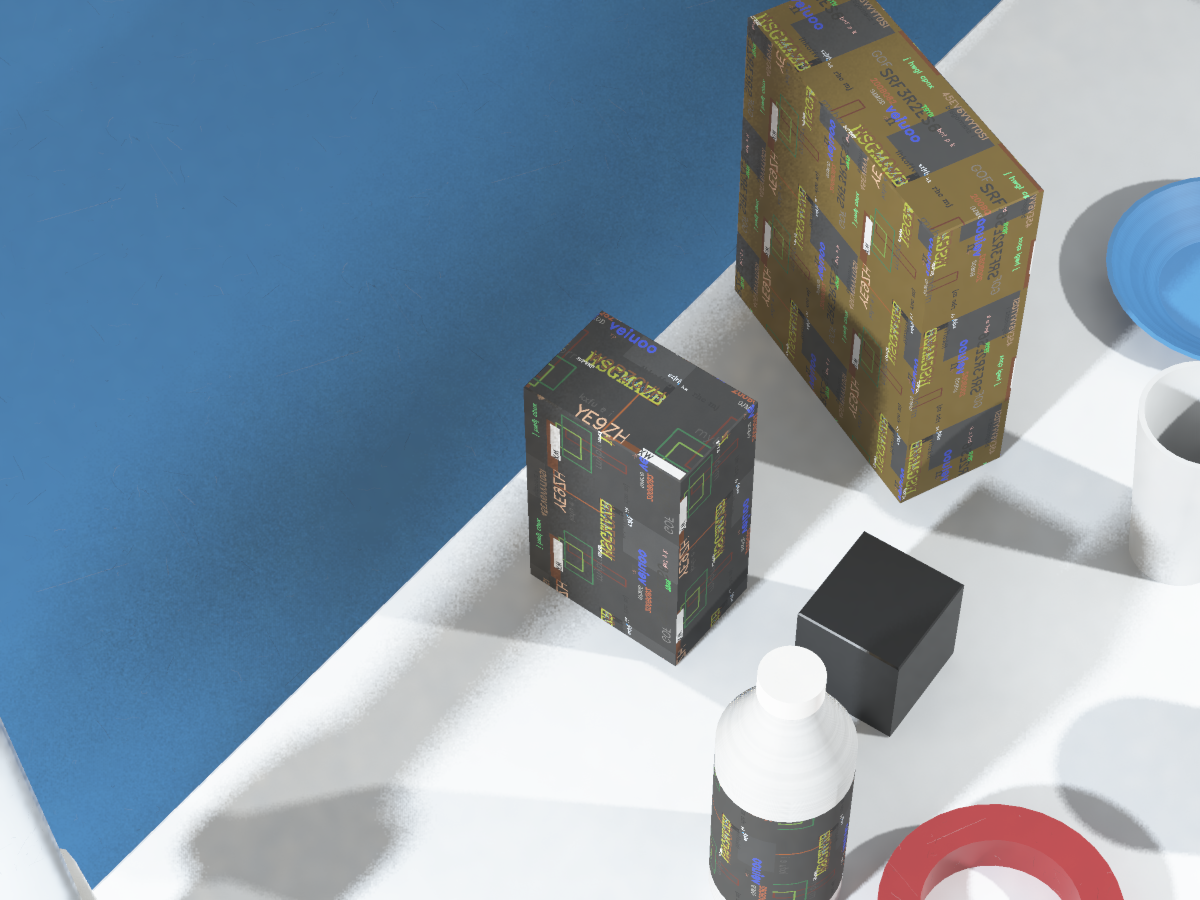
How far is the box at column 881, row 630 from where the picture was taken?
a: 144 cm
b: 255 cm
a
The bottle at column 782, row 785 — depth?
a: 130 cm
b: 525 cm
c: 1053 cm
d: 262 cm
a
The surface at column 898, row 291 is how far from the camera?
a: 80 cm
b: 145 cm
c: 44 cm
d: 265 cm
b
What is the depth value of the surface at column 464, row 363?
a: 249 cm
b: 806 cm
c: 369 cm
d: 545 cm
a
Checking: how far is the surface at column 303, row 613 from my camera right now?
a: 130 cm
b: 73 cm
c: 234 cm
c
